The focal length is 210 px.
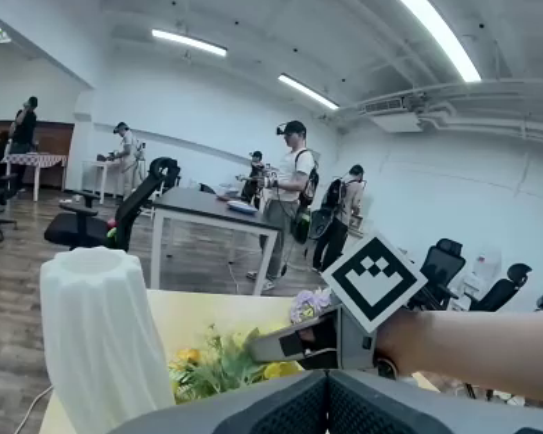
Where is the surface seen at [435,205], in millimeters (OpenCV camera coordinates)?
(2839, -336, 3058)

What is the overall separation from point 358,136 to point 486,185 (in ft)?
12.255

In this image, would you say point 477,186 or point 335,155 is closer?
point 477,186

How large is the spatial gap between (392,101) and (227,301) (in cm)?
452.3

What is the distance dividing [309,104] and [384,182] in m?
2.869

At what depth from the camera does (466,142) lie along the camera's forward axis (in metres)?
2.787

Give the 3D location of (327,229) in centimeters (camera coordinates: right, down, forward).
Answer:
(88.8, 18.3, 330.6)

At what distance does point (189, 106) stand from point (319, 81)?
2.959 m

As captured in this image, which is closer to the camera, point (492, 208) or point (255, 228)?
point (255, 228)

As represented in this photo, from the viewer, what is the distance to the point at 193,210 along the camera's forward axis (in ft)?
4.381

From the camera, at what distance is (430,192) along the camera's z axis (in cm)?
322.9

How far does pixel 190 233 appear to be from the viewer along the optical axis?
359.2 cm

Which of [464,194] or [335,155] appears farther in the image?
[335,155]

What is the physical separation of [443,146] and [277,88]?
402.9 cm

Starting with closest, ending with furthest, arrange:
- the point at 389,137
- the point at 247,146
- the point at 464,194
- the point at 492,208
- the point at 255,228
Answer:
the point at 255,228
the point at 492,208
the point at 464,194
the point at 389,137
the point at 247,146

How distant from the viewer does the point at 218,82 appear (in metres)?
4.942

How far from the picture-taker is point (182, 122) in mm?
4947

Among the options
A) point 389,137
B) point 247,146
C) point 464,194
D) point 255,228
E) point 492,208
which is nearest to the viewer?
point 255,228

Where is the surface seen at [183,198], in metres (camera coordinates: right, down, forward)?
(-0.669, -0.150, 1.646)

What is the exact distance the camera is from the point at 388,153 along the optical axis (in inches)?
173.06

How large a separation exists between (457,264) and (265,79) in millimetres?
5518

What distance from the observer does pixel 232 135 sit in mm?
5364

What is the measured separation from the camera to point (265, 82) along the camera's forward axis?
5.071 meters
